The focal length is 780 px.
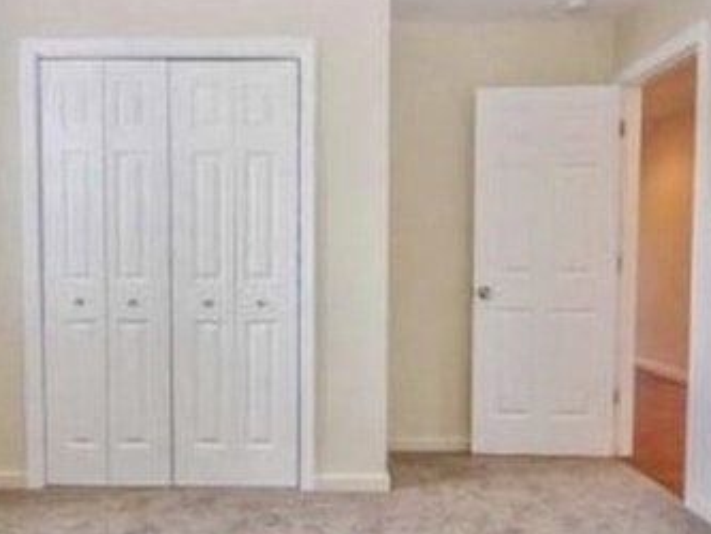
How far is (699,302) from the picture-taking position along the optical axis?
11.4ft

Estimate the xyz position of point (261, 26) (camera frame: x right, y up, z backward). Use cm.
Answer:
(-44, 112, -364)

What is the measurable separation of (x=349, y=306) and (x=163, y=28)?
5.14 feet

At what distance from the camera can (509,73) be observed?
454 cm

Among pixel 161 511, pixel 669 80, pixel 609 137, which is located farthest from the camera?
pixel 669 80

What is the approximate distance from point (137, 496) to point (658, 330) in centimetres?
527

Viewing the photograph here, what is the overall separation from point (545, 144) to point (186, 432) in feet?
8.06

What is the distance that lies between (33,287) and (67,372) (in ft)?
1.45

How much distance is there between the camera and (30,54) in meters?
3.59

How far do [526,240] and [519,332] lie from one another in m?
0.51

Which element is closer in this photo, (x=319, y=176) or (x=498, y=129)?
(x=319, y=176)

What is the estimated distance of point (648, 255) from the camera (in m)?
7.41

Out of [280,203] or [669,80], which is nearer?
[280,203]

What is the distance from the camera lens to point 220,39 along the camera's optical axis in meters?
3.61

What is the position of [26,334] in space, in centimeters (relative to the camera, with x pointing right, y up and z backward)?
(-158, -32, -364)

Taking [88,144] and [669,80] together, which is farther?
[669,80]

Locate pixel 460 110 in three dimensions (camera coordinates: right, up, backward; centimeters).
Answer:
(60, 90, -453)

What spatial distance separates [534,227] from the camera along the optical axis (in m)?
4.36

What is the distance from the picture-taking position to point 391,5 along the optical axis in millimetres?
4115

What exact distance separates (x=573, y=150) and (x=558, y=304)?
2.78 ft

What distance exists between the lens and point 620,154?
434 centimetres

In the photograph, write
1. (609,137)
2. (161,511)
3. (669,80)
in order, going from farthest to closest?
(669,80), (609,137), (161,511)

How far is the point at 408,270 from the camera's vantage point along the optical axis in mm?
4534
